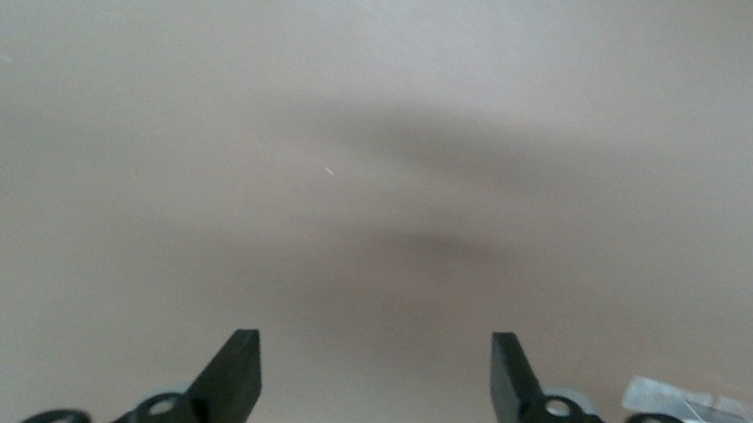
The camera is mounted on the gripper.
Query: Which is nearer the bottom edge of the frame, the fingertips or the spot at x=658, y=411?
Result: the spot at x=658, y=411
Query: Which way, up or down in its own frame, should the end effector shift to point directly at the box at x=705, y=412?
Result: down
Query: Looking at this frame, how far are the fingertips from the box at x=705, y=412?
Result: 15 in
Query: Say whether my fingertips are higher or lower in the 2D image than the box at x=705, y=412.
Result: higher
